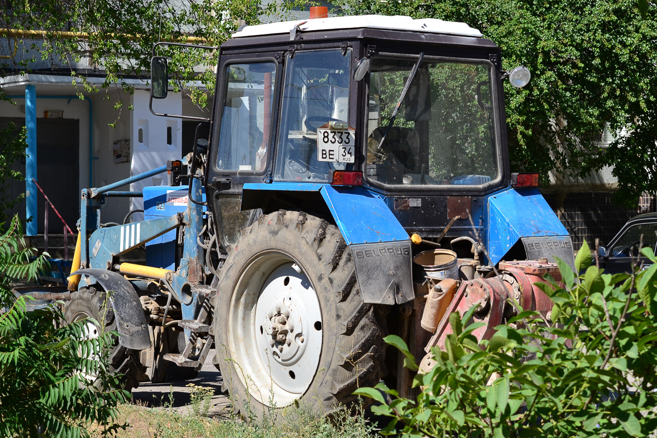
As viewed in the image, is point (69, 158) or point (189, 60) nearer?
point (189, 60)

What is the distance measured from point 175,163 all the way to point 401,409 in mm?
8859

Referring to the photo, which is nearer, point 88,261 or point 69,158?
point 88,261

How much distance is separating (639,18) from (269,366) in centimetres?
1328

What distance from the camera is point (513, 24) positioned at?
2197 cm

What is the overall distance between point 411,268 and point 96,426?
104 inches

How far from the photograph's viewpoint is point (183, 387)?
46.6 ft

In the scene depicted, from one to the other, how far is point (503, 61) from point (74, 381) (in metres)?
15.5

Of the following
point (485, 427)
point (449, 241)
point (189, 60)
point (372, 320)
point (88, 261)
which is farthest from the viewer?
point (189, 60)

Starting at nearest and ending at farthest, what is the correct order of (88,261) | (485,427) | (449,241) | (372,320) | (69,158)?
(485,427) < (372,320) < (449,241) < (88,261) < (69,158)

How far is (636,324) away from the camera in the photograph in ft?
12.0

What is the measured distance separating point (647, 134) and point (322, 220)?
54.6 feet

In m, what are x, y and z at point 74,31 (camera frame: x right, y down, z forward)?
(-3.87, -2.86, 22.66)

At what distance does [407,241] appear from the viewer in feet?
28.9

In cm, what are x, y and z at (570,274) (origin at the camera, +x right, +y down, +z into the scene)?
(64, 15, 395)

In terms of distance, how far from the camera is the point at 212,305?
11359 mm

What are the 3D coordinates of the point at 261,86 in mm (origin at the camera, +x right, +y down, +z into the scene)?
(-495, -979, 10969)

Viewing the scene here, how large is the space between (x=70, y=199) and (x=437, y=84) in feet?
81.5

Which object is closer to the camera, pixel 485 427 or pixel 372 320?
pixel 485 427

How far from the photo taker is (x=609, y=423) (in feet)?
12.1

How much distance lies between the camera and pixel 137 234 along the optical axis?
1358 centimetres

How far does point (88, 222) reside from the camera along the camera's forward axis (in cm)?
1477

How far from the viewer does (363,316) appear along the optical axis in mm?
8687
